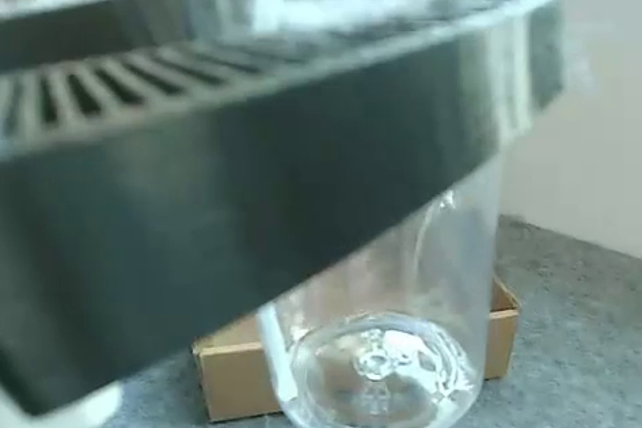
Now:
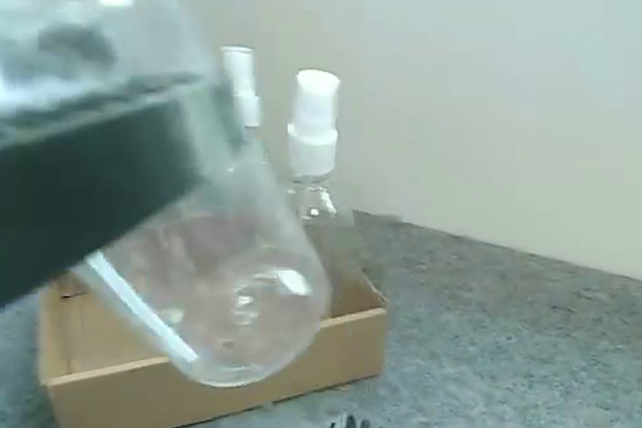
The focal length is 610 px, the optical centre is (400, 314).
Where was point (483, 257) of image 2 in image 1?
[610, 265]
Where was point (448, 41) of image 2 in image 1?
[597, 39]
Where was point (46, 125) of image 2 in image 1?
moved
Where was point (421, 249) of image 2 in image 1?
[544, 251]
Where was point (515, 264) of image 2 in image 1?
out of view
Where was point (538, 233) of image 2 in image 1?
out of view
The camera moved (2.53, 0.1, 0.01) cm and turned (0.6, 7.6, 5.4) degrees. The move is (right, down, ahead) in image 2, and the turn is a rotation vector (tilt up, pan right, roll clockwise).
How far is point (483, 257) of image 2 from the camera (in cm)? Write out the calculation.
Same point in image 1: (610, 265)
Lens distortion: small
Without the rotation = (610, 265) rotated by (-0.6, -7.6, -5.4) degrees = (518, 258)
Parallax in x = 518 - 483 = 35 px
Pixels from centre = 518 - 400 = 118 px
Depth = (focal length * move right - pixels from centre * move ahead) / parallax = (610 * 2.53 - 118 * 0.01) / 35 = (1543.3 - 1.18) / 35 = 1542.12 / 35 = 44.1 cm
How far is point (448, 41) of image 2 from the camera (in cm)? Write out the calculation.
Same point in image 1: (597, 39)
Lens distortion: small
Without the rotation = (597, 39) rotated by (-0.6, -7.6, -5.4) degrees = (485, 42)
Parallax in x = 485 - 448 = 37 px
Pixels from centre = 485 - 400 = 85 px
Depth = (focal length * move right - pixels from centre * move ahead) / parallax = (610 * 2.53 - 85 * 0.01) / 37 = (1543.3 - 0.85) / 37 = 1542.45 / 37 = 41.7 cm
